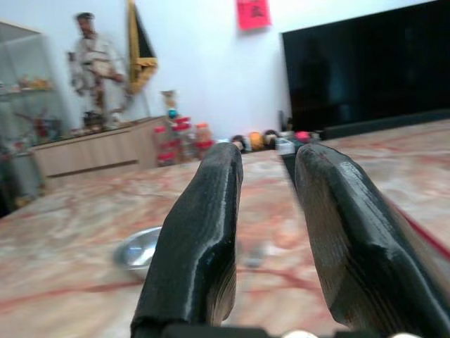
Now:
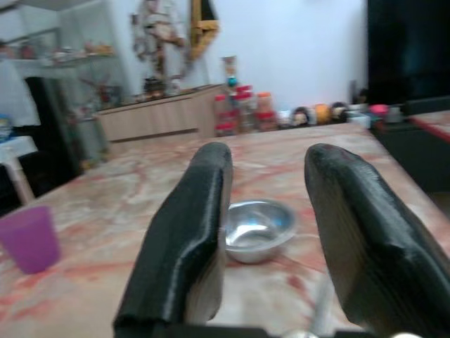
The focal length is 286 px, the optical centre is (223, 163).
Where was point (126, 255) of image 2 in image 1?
[44, 287]
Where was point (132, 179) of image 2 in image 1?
[63, 214]
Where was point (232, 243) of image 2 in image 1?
[141, 263]
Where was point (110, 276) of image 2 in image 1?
[24, 307]
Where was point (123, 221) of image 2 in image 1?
[46, 255]
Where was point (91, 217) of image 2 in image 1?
[14, 255]
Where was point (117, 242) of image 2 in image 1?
[38, 275]
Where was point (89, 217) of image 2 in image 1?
[12, 255]
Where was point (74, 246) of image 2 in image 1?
out of view
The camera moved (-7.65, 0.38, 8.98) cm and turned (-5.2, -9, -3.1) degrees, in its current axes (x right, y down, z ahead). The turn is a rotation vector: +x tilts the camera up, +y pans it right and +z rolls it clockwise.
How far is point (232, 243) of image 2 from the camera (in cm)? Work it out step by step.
In image 1: (141, 263)
Lens distortion: small
Corrected for the turn = (141, 263) rotated by (5.2, 9, 3.1) degrees = (185, 229)
Shift in x = 185 - 232 = -47 px
Pixels from centre = 185 - 223 = -38 px
Depth = (focal length * move right - pixels from centre * move ahead) / shift = (286 * (-7.65) - (-38) * 8.98) / (-47) = (-2187.9 - (-341.24)) / (-47) = -1846.66 / (-47) = 39.3 cm
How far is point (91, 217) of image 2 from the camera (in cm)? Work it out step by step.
In image 1: (14, 255)
Lens distortion: small
Corrected for the turn = (14, 255) rotated by (5.2, 9, 3.1) degrees = (76, 211)
Shift in x = 76 - 91 = -15 px
Pixels from centre = 76 - 223 = -147 px
Depth = (focal length * move right - pixels from centre * move ahead) / shift = (286 * (-7.65) - (-147) * 8.98) / (-15) = (-2187.9 - (-1320.06)) / (-15) = -867.84 / (-15) = 57.9 cm
